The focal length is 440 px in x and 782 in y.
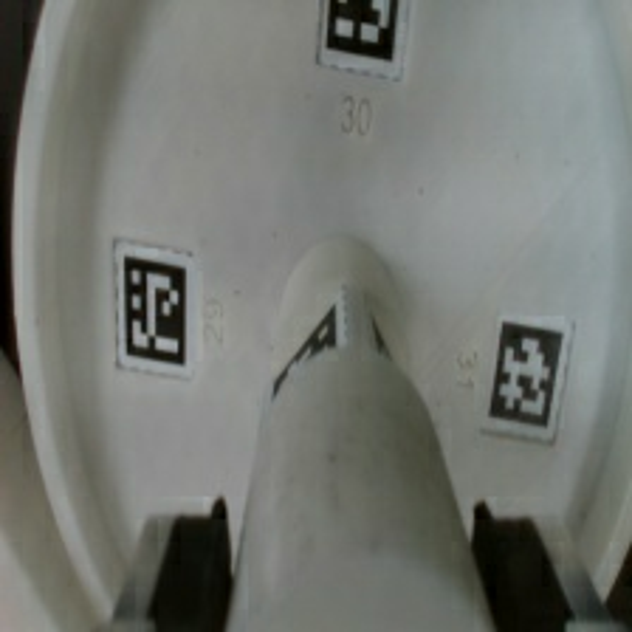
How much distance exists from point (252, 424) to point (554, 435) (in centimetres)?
10.5

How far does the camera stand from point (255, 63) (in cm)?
13.5

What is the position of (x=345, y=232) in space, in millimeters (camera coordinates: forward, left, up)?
(143, -8, 14)

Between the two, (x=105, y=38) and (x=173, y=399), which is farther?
(x=173, y=399)

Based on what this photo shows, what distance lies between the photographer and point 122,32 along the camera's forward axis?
13.2cm

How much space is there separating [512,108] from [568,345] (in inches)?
1.94

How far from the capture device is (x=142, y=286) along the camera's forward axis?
149 mm

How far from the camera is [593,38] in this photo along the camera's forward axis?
13.0cm

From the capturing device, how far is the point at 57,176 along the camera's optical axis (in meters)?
0.135

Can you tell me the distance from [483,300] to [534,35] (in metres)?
0.047

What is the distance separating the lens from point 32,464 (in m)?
0.160

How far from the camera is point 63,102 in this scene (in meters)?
0.129

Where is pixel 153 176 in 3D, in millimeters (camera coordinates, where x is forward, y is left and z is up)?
(142, 53, 24)

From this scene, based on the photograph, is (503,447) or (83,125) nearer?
(83,125)

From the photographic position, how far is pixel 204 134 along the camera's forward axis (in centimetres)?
13.9

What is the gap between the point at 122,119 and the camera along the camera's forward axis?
0.138m

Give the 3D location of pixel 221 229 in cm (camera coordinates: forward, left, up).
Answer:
(14.4, 3.2, 1.5)

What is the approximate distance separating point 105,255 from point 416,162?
102 mm

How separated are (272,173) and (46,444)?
0.089 meters

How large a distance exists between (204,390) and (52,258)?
0.173ft
